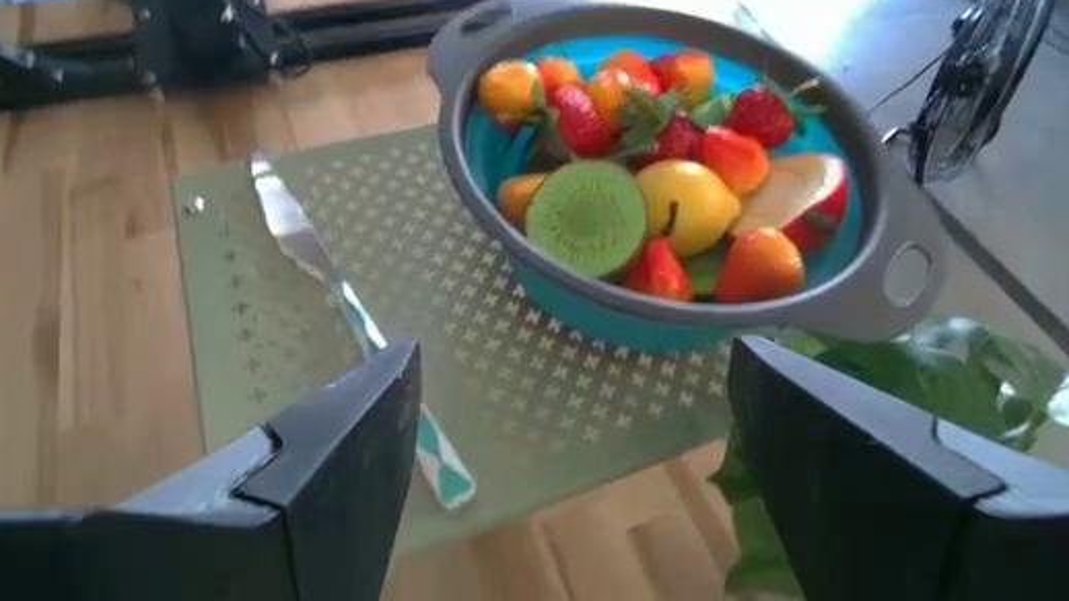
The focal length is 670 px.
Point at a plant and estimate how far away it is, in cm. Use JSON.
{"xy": [971, 373], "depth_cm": 23.7}
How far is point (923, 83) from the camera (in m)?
2.216
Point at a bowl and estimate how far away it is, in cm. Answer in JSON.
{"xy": [866, 297], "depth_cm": 24.2}
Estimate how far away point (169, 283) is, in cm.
48.8
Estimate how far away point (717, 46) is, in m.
0.351
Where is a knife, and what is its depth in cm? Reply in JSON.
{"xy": [443, 472], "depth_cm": 25.8}
